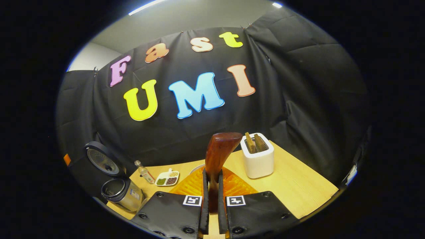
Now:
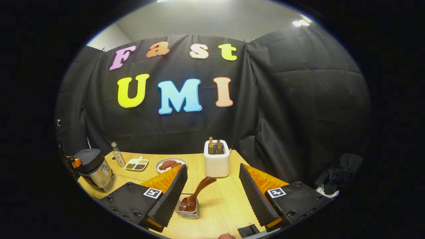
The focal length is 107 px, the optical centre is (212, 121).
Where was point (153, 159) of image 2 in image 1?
[184, 169]
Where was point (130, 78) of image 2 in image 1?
[136, 89]
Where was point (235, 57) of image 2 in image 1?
[240, 43]
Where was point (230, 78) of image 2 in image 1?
[244, 64]
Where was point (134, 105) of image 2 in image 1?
[149, 115]
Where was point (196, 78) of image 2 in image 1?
[208, 71]
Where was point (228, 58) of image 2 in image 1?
[234, 45]
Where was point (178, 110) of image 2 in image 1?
[198, 110]
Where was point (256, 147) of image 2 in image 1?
[290, 133]
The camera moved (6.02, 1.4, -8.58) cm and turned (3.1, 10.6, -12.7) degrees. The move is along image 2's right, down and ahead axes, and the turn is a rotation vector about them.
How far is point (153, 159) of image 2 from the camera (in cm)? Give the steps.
Match in image 1: (184, 169)
Lens distortion: too large to triangulate
Depth by eye ~ 64.5 cm
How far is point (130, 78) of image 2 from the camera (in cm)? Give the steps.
Match in image 1: (136, 89)
Lens distortion: too large to triangulate
Depth by eye ~ 67.4 cm
